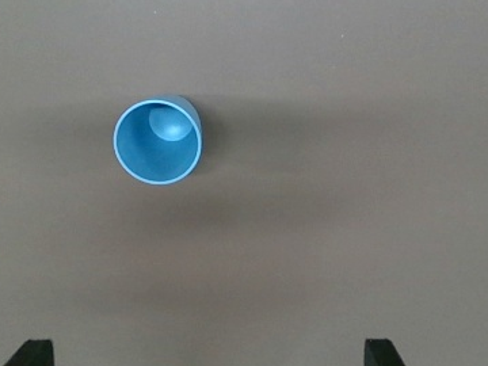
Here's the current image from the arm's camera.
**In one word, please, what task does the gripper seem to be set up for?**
Grasping

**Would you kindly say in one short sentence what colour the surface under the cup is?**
The surface is a brownish grey.

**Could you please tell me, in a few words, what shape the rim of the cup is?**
Round, like a circle

**For alignment with the blue cup located at (x=159, y=143), how should the TCP move across and up or down in its own frame, in millimeters? Tell me briefly.**
Approximately 81mm left and 37mm up.

